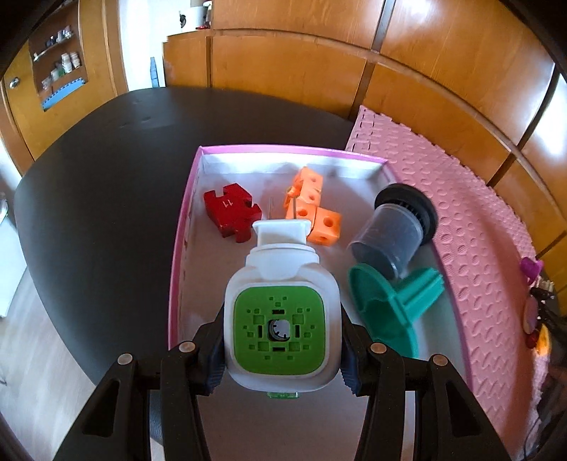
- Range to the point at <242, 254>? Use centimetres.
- 15.0 cm.
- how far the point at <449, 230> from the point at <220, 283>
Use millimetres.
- 261 mm.
